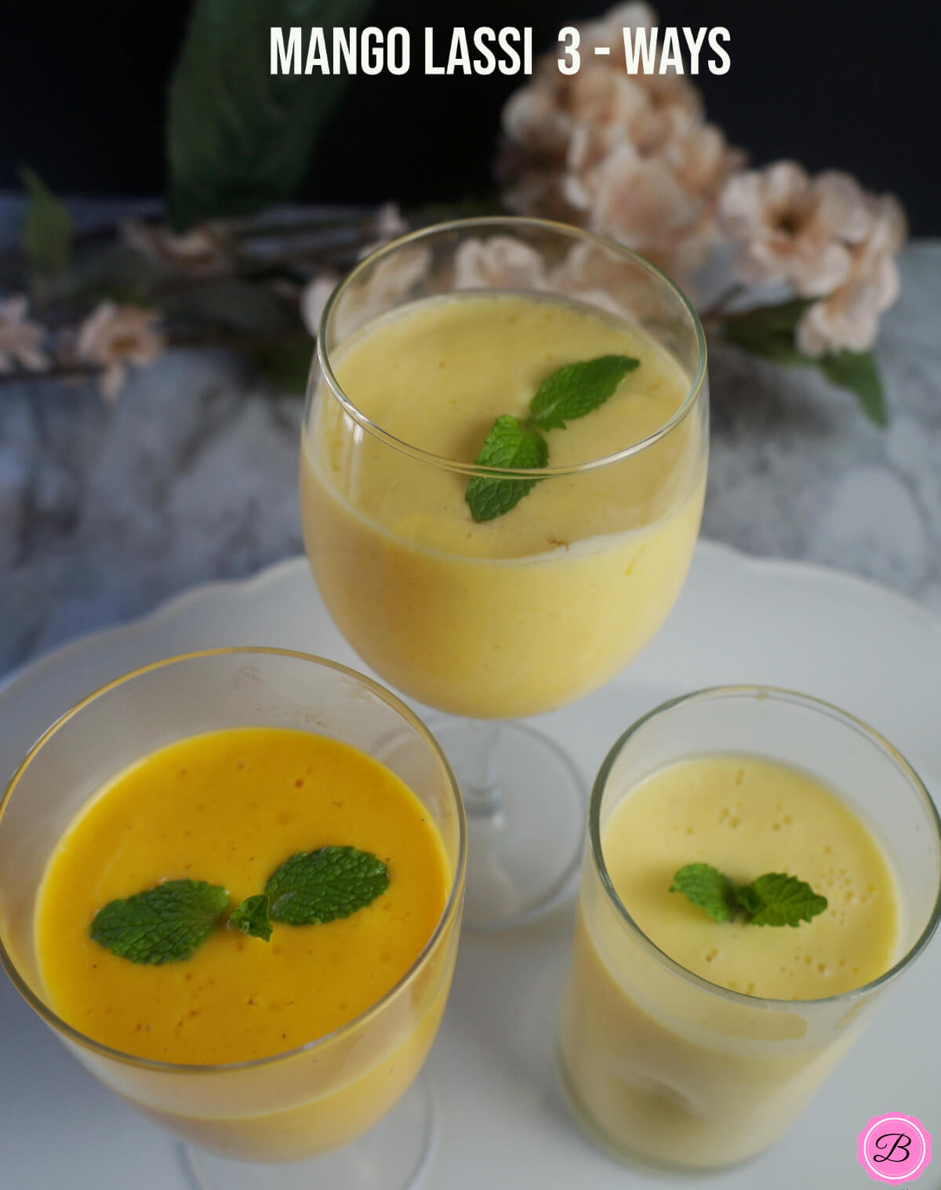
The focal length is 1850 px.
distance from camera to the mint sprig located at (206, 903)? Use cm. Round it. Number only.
30
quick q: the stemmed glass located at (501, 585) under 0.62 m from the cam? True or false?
true
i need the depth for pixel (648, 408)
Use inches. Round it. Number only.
13
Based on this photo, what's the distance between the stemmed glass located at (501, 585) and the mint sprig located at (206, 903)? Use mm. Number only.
72
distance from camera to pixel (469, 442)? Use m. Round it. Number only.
0.33
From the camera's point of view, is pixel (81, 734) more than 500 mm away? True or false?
false
